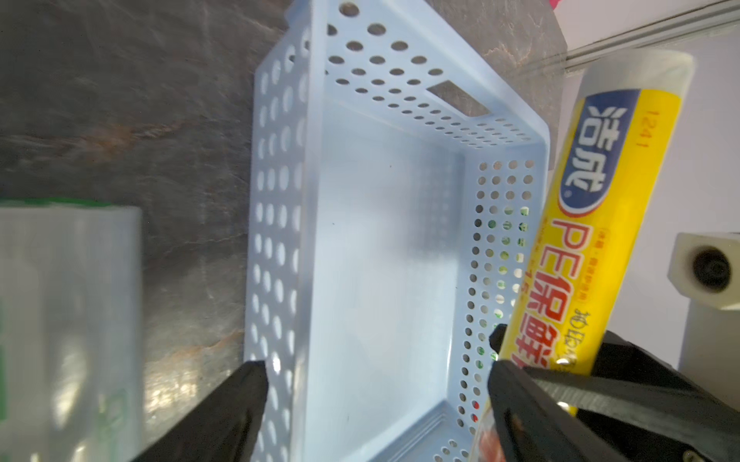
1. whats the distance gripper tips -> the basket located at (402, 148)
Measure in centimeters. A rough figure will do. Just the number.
17
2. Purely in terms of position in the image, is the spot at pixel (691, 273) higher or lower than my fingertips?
higher
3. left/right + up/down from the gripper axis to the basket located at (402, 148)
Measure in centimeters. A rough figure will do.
right by 3 / up by 4
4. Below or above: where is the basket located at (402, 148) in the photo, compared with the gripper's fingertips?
above
